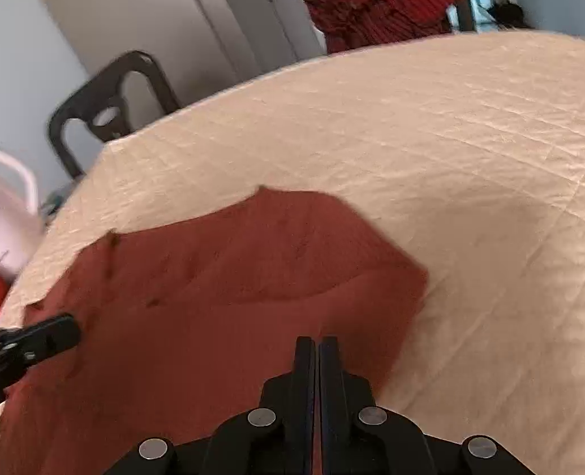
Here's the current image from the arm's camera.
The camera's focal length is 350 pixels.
> Give me the range from the camera to the surface at column 176, row 384. I need it in metres. Just the number.
0.169
> distance from the surface at column 423, row 44 to the surface at column 250, row 115, in metres? Just the number.
0.252
> Which has the larger depth value, the surface at column 292, row 95 or the surface at column 50, row 342?
surface at column 292, row 95
> From this vantage point, how far off is the surface at column 423, row 44, in metres? Just the number.
0.395
> Determine whether the surface at column 151, row 465 or the surface at column 290, row 247 is closer to the camera.
surface at column 151, row 465
> At what distance from the camera does the surface at column 250, row 115 appear, in metres? Just the number.
0.421
